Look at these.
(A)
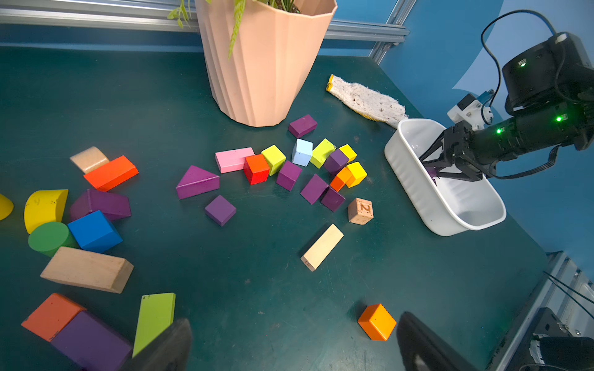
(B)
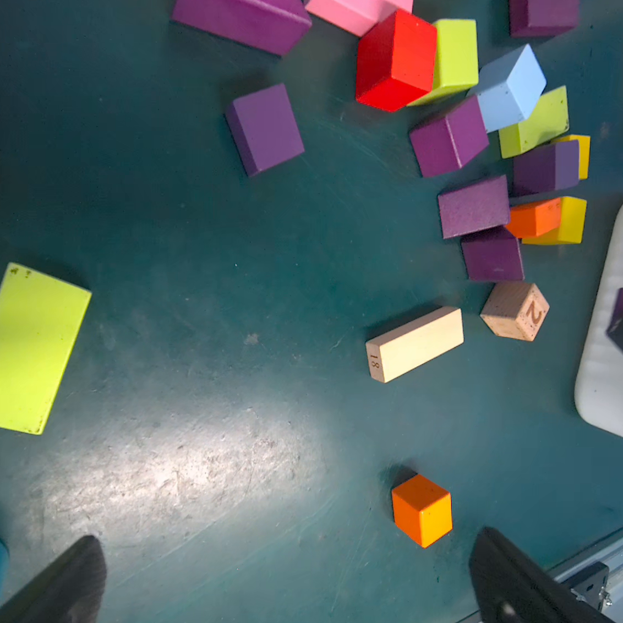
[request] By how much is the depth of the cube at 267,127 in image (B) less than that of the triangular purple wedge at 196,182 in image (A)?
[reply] 10.3 cm
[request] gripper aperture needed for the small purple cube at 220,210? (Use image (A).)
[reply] approx. 3.3 cm
